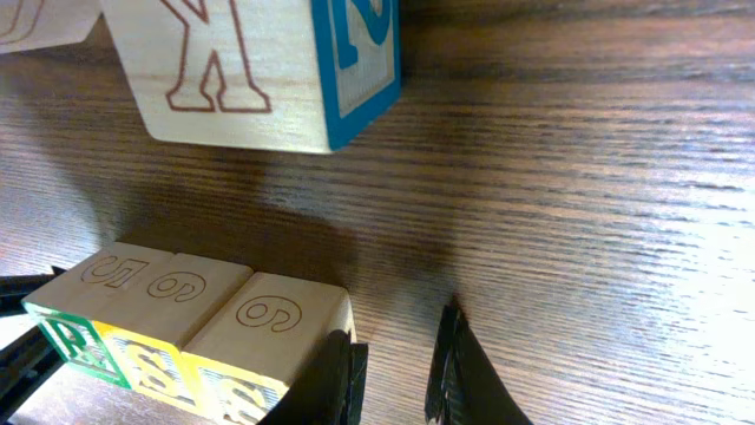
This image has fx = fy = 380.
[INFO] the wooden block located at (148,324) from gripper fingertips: 2.3 inches
